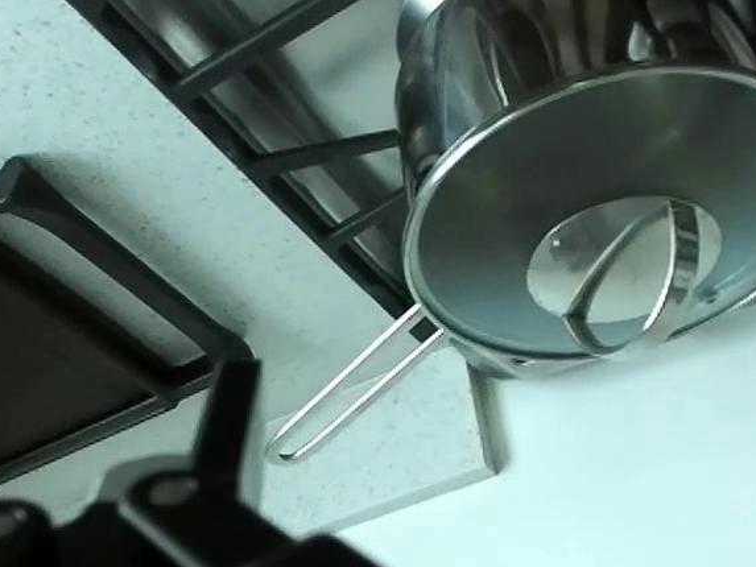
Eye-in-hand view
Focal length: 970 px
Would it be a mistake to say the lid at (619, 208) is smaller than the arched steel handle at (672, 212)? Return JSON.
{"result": "yes"}

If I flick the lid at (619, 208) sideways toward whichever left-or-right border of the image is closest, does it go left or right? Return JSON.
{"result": "right"}

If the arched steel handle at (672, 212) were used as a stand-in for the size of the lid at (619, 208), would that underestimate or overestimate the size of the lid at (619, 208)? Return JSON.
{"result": "underestimate"}

